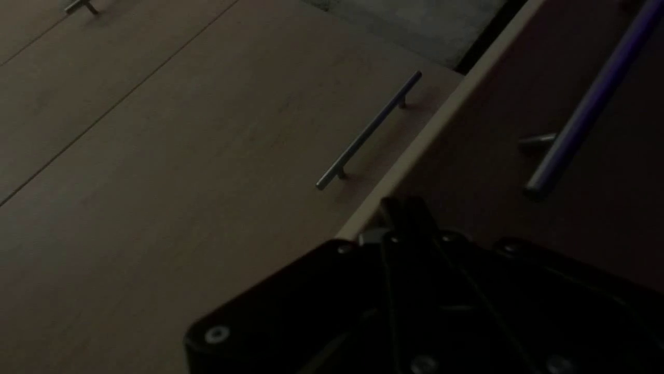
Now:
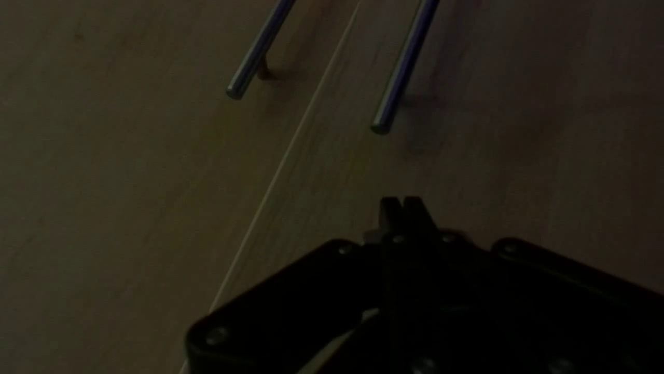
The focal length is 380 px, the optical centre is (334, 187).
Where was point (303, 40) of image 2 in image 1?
[374, 159]
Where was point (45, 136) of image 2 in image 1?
[227, 190]
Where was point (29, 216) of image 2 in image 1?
[209, 231]
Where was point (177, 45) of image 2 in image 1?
[304, 151]
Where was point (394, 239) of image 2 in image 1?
on the gripper
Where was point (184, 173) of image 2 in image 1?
[288, 225]
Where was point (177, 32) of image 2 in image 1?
[306, 143]
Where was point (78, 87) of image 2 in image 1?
[248, 166]
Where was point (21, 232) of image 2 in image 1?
[204, 238]
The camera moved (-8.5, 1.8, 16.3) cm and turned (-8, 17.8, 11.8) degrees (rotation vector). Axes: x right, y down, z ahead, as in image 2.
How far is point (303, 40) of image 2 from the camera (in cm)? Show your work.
Match in image 1: (374, 159)
Lens distortion: small
Without the rotation = (374, 159) rotated by (8, -17.8, -11.8) degrees = (242, 108)
Shift in y = 108 − 40 = 68 px
Pixels from centre = 108 − 187 = -79 px
Depth = (focal length × move down − pixels from centre × move ahead) ÷ shift = (380 × 1.8 − (-79) × 16.3) ÷ 68 = (684 − (-1287.7)) ÷ 68 = 1971.7 ÷ 68 = 29.0 cm
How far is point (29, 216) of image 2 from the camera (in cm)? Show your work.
Match in image 1: (209, 231)
Lens distortion: small
Without the rotation = (209, 231) rotated by (8, -17.8, -11.8) degrees = (70, 222)
Shift in x = 70 − 29 = 41 px
Pixels from centre = 70 − 334 = -264 px
Depth = (focal length × move right − pixels from centre × move ahead) ÷ shift = (380 × (-8.5) − (-264) × 16.3) ÷ 41 = (-3230 − (-4303.2)) ÷ 41 = 1073.2 ÷ 41 = 26.2 cm
